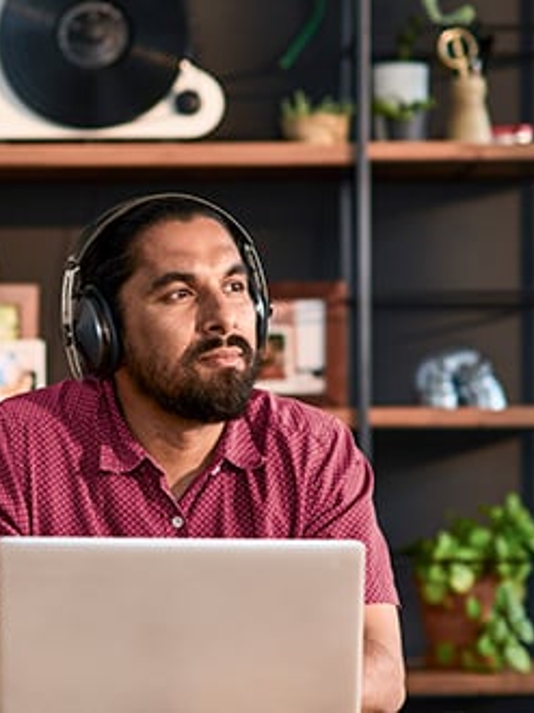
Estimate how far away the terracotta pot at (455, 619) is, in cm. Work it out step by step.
Opposite edges: (485, 575), (485, 670)
Physical size ≈ 19.1 cm
Apparent size = 670 - 575 = 95 px
Focal length ≈ 1880 px
Distance = focal length * physical size / apparent size = 1880 * 19.1 / 95 = 378.0 cm
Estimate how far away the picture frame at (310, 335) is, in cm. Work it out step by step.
Opposite edges: (306, 281), (306, 400)
Physical size ≈ 24.7 cm
Apparent size = 400 - 281 = 119 px
Distance = focal length * physical size / apparent size = 1880 * 24.7 / 119 = 390.2 cm
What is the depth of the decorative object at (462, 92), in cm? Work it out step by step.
Opposite edges: (457, 27), (470, 143)
Physical size ≈ 24.2 cm
Apparent size = sqrt((470 - 457)^2 + (143 - 27)^2) = 117 px
Distance = focal length * physical size / apparent size = 1880 * 24.2 / 117 = 388.9 cm
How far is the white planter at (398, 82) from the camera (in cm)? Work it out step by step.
Opposite edges: (372, 82), (429, 82)
Physical size ≈ 11.7 cm
Apparent size = 429 - 372 = 57 px
Distance = focal length * physical size / apparent size = 1880 * 11.7 / 57 = 385.9 cm
